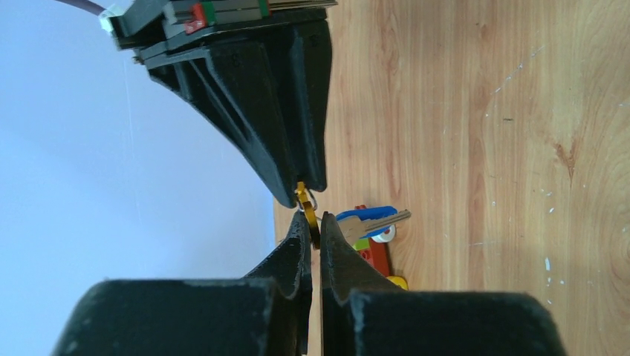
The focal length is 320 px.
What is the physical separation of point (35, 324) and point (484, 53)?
0.690m

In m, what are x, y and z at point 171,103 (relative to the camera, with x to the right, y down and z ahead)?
(-0.262, -0.137, 0.561)

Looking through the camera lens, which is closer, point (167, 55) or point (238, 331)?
point (238, 331)

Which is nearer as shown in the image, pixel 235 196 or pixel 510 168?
pixel 510 168

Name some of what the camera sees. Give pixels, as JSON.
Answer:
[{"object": "blue key", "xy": [369, 216]}]

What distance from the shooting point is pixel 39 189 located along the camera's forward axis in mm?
478

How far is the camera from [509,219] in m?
0.241

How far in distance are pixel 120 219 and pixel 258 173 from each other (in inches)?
19.10

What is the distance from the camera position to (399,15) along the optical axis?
1.033ft

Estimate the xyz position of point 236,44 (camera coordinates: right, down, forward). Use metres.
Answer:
(-0.032, -0.052, 0.123)

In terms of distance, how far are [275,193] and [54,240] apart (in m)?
0.520

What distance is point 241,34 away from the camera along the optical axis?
0.126m

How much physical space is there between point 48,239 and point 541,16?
2.167 feet

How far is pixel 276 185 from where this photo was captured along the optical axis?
0.154m

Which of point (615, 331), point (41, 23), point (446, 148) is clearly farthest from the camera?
point (41, 23)

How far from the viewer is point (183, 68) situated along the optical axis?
164mm

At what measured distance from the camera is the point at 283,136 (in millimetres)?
144

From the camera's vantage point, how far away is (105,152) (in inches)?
20.37
